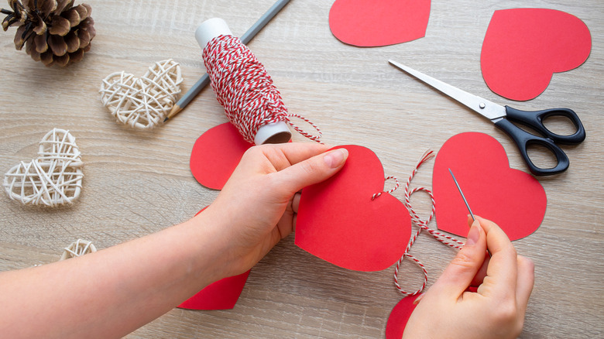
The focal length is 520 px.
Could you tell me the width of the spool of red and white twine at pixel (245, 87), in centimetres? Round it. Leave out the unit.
4
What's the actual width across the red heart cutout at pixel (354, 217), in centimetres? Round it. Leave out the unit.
9
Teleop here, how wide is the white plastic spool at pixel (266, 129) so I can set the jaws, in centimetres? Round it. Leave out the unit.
3
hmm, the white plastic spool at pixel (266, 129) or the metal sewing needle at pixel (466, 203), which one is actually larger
white plastic spool
